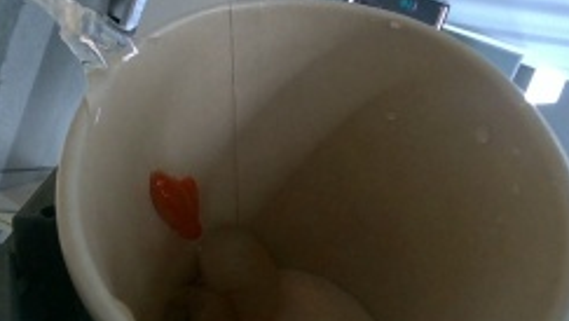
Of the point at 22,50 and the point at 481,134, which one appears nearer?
the point at 481,134

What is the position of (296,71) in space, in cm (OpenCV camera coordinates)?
(0.2, -1.9, 10.9)

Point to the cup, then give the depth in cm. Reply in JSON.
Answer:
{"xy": [432, 172], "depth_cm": 10.3}

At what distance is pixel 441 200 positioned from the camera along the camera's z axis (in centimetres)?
10.1

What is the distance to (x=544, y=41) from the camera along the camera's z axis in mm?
1827

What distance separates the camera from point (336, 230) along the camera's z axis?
13.7 centimetres

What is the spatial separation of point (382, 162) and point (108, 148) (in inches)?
2.42

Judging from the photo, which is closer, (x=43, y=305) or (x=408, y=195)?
(x=43, y=305)

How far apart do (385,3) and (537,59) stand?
0.748m

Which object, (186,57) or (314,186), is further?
(314,186)

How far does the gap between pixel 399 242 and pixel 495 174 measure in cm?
3.4

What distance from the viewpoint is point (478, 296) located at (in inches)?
3.57

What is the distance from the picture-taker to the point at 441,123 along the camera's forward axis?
0.097 meters

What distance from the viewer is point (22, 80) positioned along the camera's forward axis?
1.546m

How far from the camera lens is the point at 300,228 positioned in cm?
14.1

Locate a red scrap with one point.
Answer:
(176, 202)

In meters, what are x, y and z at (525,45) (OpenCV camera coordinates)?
(0.915, -0.440, 1.978)

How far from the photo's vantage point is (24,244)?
0.232ft

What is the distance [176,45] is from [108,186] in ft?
0.091
